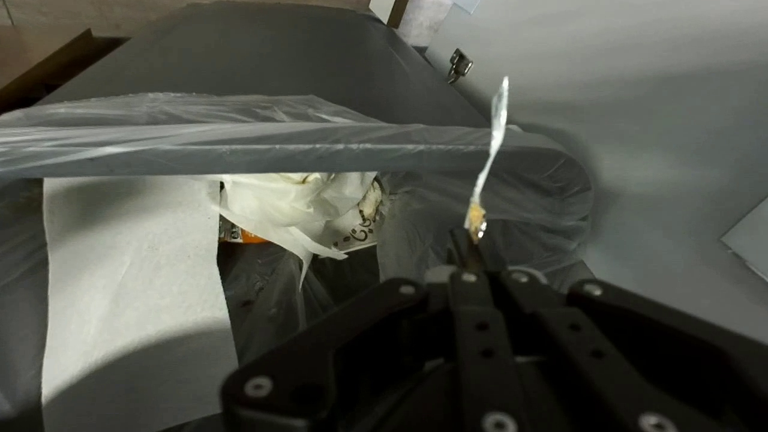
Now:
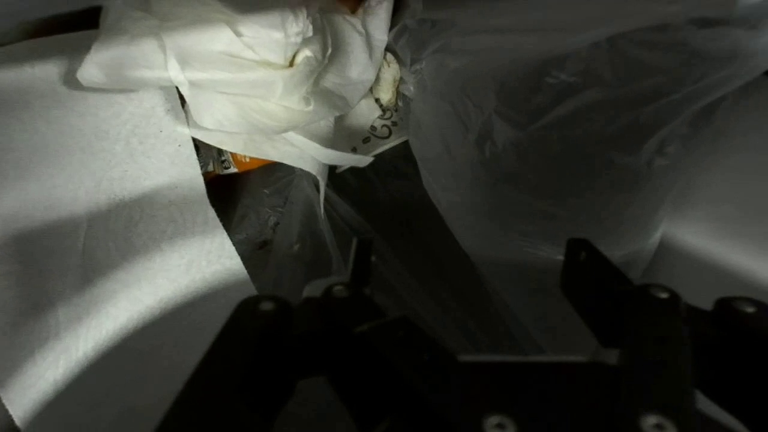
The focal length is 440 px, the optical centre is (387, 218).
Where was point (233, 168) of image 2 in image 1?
[239, 239]
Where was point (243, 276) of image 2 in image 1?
[227, 325]
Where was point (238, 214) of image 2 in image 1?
[232, 275]
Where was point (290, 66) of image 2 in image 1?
[303, 182]
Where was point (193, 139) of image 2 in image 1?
[220, 215]
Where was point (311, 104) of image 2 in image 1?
[311, 208]
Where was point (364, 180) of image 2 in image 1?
[338, 269]
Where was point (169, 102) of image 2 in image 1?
[211, 188]
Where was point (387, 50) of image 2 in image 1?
[375, 180]
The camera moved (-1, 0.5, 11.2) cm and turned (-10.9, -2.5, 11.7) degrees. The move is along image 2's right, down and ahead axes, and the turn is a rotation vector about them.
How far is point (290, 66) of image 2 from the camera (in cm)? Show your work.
Same point in image 1: (303, 182)
Lens distortion: small
With the camera's turn undone = (303, 182) rotated by (10.9, 2.5, -11.7) degrees = (306, 113)
Parallax in y = 113 - 66 = 47 px
Pixels from centre = 113 - 218 = -105 px
Depth = (focal length · move down - pixels from centre · move ahead) / parallax = (440 · 0.5 - (-105) · 11.2) / 47 = (220 - (-1176)) / 47 = 1396 / 47 = 29.7 cm
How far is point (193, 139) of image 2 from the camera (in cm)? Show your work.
Same point in image 1: (220, 215)
Lens distortion: small
With the camera's turn undone = (220, 215) rotated by (10.9, 2.5, -11.7) degrees = (234, 164)
Parallax in x = 234 - 193 = 41 px
Pixels from centre = 234 - 387 = -153 px
Depth = (focal length · move right - pixels from centre · move ahead) / parallax = (440 · (-1) - (-153) · 11.2) / 41 = (-440 - (-1713.6)) / 41 = 1273.6 / 41 = 31.1 cm
